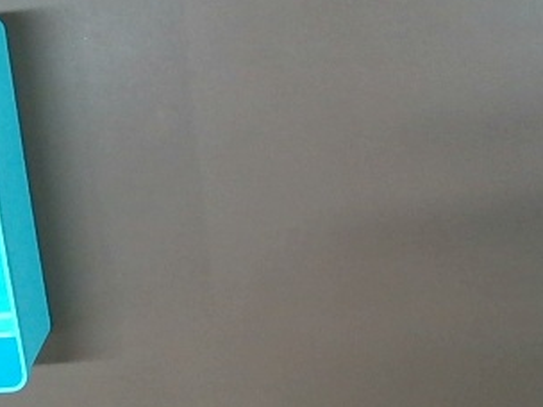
1. Tell me the distance from the viewpoint to pixel column 347, row 338. Give it in inches. Number only.
26.4
2. What's the z-distance of pixel column 358, row 388 from the camera, in inches? Number only.
26.8
3. I'm checking: pixel column 538, row 295 further than 40 inches from the camera? Yes or no?
No.
4. the depth at pixel column 268, row 352, in inches? Number only.
26.5
5. how far is it pixel column 526, row 65 to pixel column 84, row 8
Give it in inches. Number only.
15.6
6. Where along the depth axis is pixel column 199, row 154, counting from the camera, in inches? Number only.
25.0
